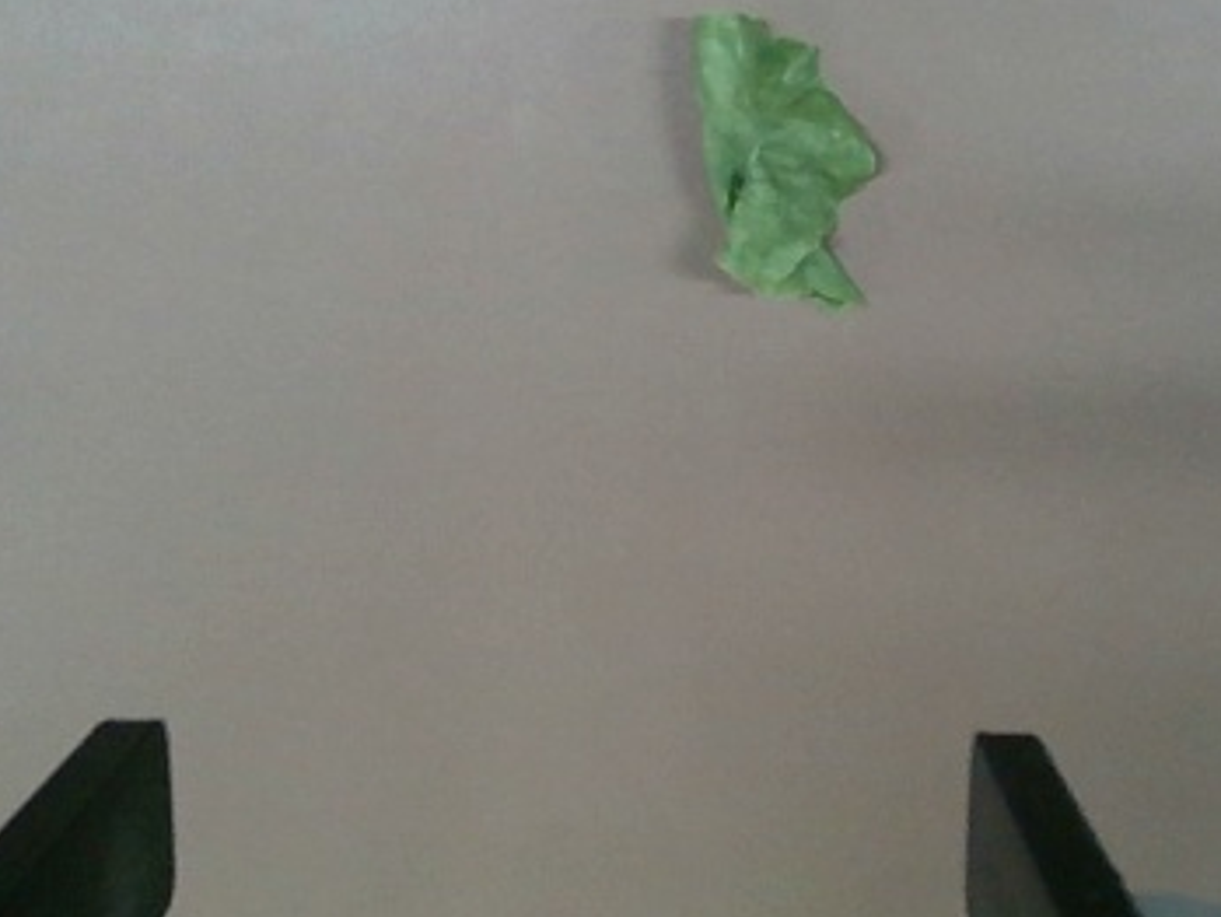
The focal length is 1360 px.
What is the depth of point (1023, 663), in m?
0.648
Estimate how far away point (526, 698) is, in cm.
66.4
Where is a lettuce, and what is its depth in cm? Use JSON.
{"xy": [781, 159], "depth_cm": 59.1}
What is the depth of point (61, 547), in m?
0.662
